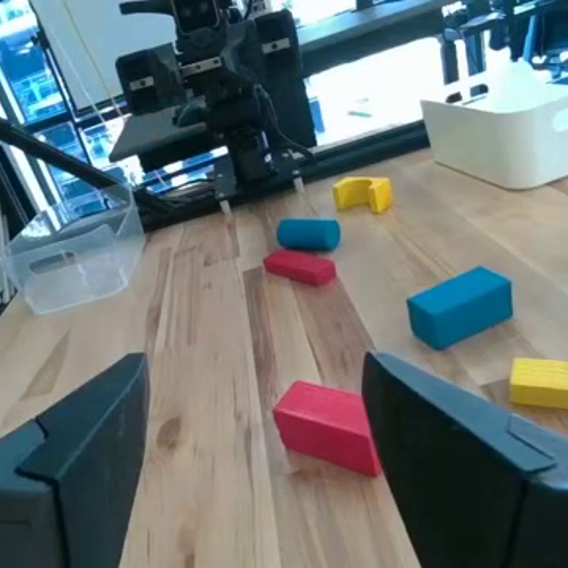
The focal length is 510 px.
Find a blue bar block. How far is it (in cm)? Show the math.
Location: (464, 306)
Opposite edges: (412, 330), (509, 285)
Size in the image = sqrt((509 - 412)**2 + (330 - 285)**2) = 107 px
True size ~ 6.8 cm
Distance = focal length * true size / size in the image = 510 * 6.8 / 107 = 32.4 cm
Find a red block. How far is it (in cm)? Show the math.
Location: (321, 418)
Opposite edges: (321, 457), (342, 391)
Size in the image = sqrt((342 - 321)**2 + (457 - 391)**2) = 69 px
True size ~ 3.9 cm
Distance = focal length * true size / size in the image = 510 * 3.9 / 69 = 28.8 cm
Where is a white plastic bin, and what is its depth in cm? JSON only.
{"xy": [538, 131], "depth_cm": 47.0}
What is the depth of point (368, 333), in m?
0.379
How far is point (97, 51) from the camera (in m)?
3.014
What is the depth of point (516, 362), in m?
0.290
